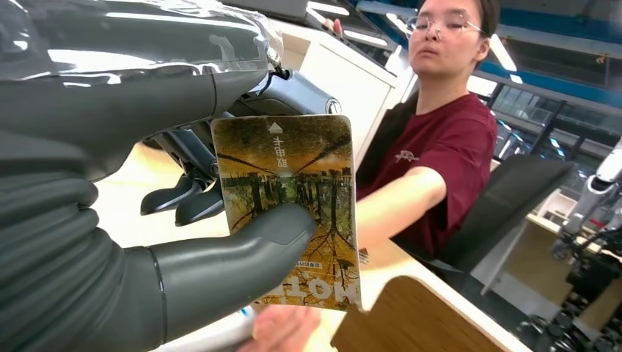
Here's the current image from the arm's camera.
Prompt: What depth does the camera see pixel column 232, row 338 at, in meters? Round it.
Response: 0.20 meters

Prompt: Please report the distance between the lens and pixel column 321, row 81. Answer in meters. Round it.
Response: 0.45 meters

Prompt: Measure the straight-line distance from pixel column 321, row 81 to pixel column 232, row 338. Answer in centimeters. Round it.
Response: 35 centimeters

